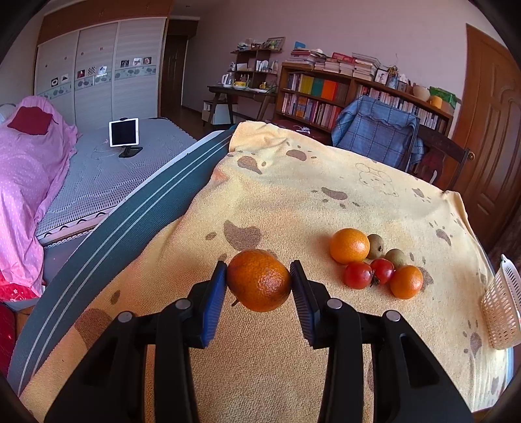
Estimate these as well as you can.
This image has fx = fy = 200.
real distance the blue plaid cover seen at (370, 128) to the stand seen at (129, 152) ... 159.0 cm
the orange seen at (259, 281) aperture needed ... 3.9 cm
deeper of the orange seen at (259, 281) and the stand seen at (129, 152) ... The stand
